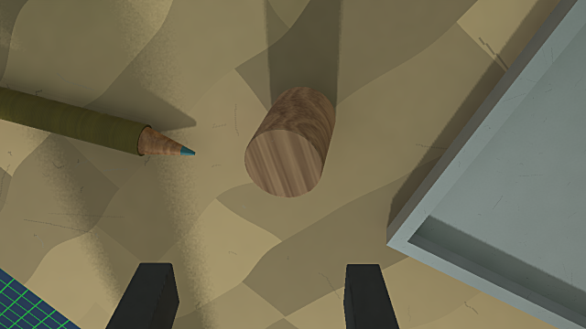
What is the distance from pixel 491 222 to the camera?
0.199 metres

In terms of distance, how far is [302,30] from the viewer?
176mm

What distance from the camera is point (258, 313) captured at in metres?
0.265

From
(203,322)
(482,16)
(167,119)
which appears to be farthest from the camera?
(203,322)

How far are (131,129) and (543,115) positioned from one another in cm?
17.7

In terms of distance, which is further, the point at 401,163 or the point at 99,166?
the point at 99,166

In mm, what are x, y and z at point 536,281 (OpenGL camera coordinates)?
(118, -57, -211)

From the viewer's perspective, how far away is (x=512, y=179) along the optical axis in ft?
0.613

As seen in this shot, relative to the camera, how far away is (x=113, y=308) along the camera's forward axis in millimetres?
291

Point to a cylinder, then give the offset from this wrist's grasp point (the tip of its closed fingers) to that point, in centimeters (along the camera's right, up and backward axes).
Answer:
(291, 143), offset (0.9, 4.1, -3.1)

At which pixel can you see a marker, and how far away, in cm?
(86, 124), 20.2 cm

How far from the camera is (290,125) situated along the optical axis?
153mm

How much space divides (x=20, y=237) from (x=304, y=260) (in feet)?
0.597

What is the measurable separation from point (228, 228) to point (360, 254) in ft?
0.237

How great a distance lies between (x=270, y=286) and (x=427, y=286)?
0.087 meters

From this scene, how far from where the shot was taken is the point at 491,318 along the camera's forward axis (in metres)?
0.232

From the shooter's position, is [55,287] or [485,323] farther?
[55,287]

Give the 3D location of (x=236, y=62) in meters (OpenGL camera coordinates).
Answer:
(-0.024, 0.044, -0.188)

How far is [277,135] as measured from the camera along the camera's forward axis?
0.152m
